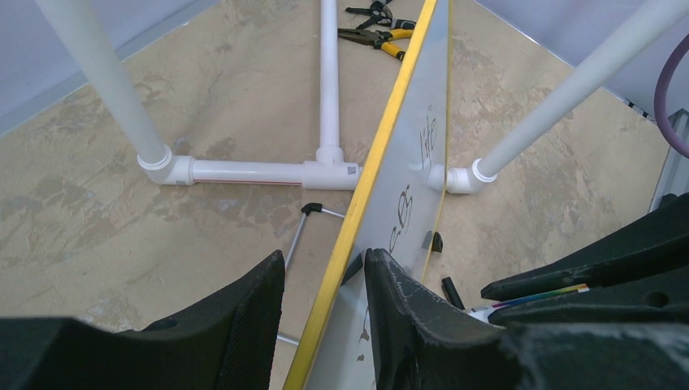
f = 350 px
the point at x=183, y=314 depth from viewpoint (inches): 3
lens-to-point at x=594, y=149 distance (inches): 22
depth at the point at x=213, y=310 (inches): 3
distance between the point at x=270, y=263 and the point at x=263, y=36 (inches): 19
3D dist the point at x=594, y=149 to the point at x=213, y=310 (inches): 25
